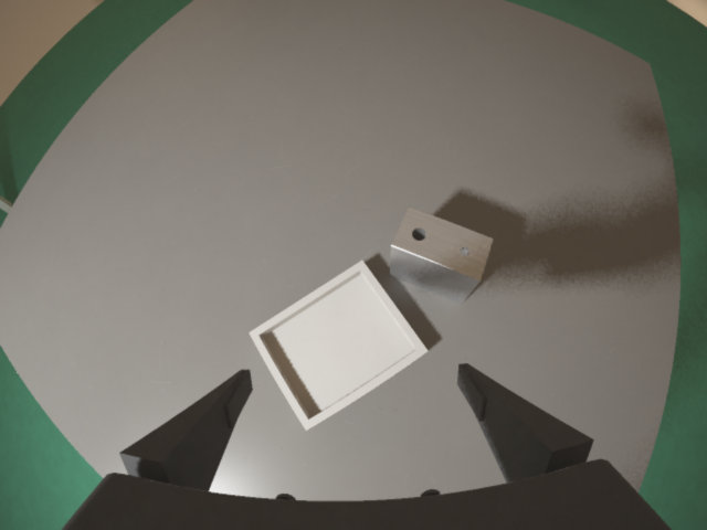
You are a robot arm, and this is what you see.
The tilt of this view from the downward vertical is 22°.
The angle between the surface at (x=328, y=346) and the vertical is 90°.
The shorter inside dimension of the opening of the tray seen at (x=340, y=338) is 8 centimeters.
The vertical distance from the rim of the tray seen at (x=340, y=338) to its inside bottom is 1 centimeter.
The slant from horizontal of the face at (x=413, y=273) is 90°.
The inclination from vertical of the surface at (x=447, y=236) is 90°.
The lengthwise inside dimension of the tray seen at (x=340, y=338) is 10 centimeters.
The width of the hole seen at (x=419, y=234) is 1 centimeter.
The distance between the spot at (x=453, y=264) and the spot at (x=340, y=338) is 11 centimeters.
